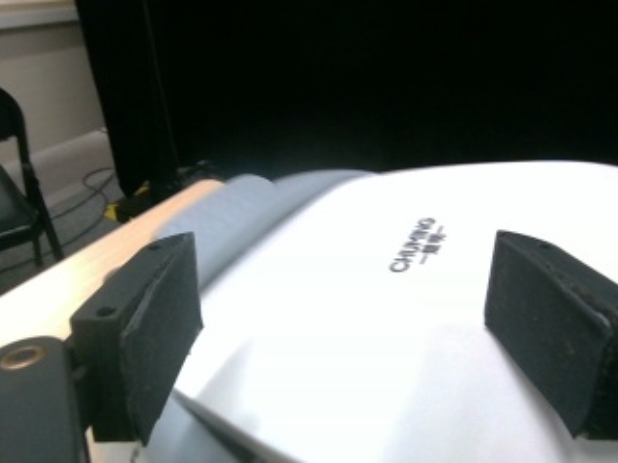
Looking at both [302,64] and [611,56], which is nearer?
[611,56]

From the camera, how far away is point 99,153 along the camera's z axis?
1874mm

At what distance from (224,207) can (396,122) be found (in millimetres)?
1001

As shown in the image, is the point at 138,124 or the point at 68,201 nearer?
the point at 138,124

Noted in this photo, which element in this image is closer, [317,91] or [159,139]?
[317,91]

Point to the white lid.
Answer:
[435,319]

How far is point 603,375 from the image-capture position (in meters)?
0.068

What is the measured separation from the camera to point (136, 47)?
136.4cm

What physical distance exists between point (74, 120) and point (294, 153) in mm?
954

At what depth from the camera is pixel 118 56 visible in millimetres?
1348

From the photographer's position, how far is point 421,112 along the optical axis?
105.8 centimetres

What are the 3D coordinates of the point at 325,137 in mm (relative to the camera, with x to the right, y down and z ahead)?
(50, -287, 1289)

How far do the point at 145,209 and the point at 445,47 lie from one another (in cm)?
126.9

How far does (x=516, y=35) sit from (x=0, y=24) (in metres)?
1.472

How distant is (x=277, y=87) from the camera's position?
4.275 ft

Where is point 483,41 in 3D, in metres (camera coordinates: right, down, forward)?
(0.373, -0.406, 0.895)

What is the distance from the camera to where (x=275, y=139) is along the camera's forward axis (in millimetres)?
1422

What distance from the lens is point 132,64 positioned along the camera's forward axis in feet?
4.545
